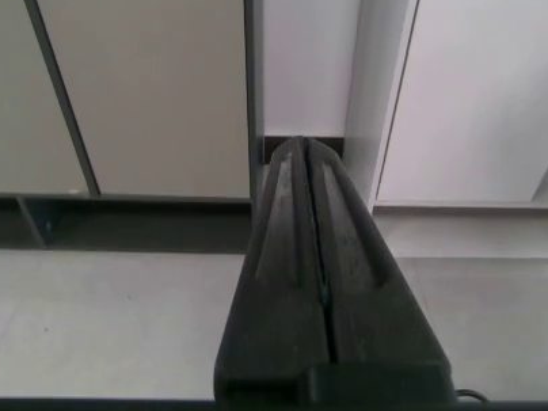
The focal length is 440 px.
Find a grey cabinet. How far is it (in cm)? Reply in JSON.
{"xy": [107, 59], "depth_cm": 46.1}
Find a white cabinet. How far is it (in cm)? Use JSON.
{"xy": [501, 59], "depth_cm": 45.3}
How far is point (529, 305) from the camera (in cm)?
60.8
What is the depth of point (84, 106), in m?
0.500
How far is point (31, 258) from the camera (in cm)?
65.8
